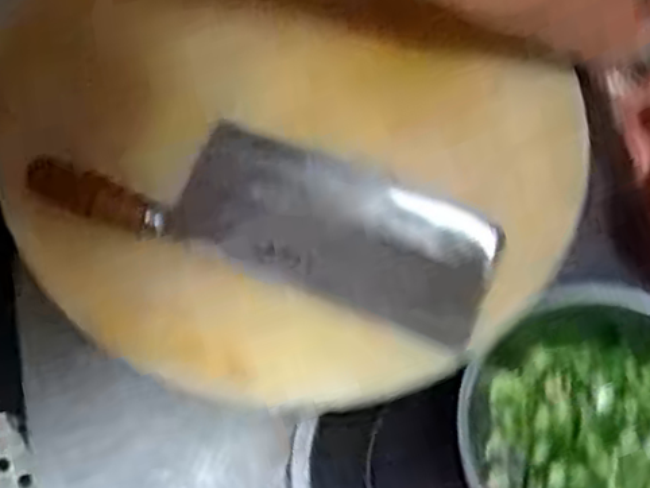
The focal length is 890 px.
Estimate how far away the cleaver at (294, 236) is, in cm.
65.0
